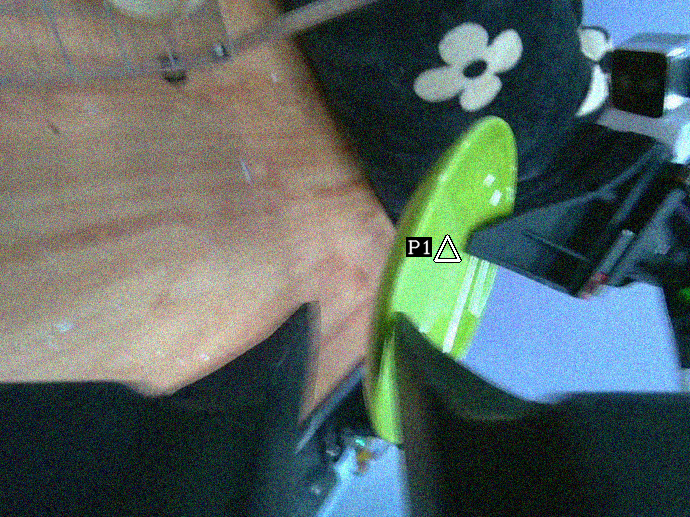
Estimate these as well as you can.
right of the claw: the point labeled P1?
yes
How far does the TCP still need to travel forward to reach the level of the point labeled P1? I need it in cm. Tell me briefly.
6.6 cm from the fingertips.
